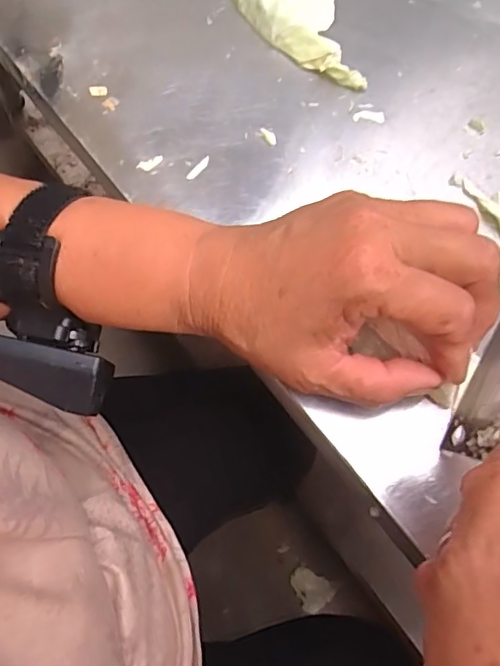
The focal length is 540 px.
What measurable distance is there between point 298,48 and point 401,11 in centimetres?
9.8

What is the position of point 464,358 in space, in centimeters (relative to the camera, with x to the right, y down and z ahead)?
(8.6, 0.9, 22.8)

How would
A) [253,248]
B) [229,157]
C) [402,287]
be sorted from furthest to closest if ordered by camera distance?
[229,157] > [253,248] > [402,287]

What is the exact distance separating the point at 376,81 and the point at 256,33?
0.088 m

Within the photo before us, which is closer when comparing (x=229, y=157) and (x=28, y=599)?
(x=28, y=599)

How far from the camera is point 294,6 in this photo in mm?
337

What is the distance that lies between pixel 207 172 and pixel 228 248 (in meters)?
0.089

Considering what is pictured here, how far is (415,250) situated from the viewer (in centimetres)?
21.6

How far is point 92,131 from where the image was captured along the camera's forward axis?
0.314 m

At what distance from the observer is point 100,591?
30.6cm

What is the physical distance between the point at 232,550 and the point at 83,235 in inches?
33.24

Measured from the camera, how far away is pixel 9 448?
0.947 feet

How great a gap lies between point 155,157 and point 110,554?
24.6 cm

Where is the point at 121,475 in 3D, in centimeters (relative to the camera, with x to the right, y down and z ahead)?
(-10.2, 11.1, 43.9)

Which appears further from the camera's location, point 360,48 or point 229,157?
point 360,48

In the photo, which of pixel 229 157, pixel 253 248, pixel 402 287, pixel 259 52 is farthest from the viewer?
pixel 259 52

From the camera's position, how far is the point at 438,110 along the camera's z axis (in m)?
0.346

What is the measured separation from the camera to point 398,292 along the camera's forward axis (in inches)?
8.14

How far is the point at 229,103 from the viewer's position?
324 mm

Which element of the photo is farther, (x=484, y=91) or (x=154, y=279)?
(x=484, y=91)

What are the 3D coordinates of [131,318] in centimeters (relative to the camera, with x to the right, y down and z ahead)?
(-5.5, -0.7, 25.0)

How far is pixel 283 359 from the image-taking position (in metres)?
0.231

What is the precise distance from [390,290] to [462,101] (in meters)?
0.218
